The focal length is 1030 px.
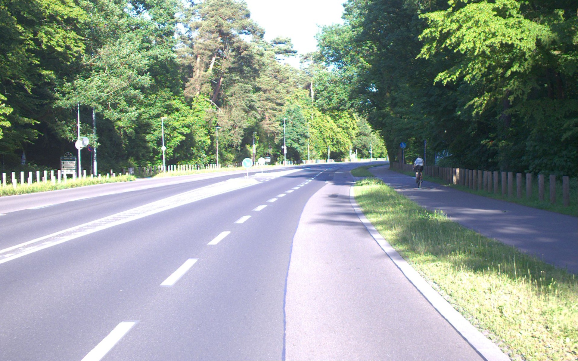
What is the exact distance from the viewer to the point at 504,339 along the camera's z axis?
8737 mm

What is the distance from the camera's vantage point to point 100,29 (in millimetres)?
74628

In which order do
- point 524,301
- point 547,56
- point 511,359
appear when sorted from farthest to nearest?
point 547,56 > point 524,301 > point 511,359

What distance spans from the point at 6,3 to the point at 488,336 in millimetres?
50512

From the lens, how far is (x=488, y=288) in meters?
11.8

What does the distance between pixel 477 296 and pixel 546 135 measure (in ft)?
91.7

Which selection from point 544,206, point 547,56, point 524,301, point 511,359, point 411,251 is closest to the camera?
point 511,359

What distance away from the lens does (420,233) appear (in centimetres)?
1951

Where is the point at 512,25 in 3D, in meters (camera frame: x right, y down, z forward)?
(7.63, -5.08, 34.85)

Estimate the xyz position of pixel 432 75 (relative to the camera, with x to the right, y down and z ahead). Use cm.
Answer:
(783, -546, 5561)

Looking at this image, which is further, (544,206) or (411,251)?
(544,206)

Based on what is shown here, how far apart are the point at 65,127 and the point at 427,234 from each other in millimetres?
59047

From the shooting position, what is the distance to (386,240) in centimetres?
1900

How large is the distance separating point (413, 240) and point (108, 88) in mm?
50773

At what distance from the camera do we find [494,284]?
1210 centimetres

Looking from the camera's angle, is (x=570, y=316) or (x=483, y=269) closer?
(x=570, y=316)

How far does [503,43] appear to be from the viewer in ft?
113

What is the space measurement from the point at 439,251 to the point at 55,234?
7.33 metres

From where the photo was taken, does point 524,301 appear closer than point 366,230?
Yes

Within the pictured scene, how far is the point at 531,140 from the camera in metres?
44.7

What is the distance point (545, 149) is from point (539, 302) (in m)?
29.4

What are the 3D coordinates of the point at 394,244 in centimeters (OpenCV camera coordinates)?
(189, 118, 1810)

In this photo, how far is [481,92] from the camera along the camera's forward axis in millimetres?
43085
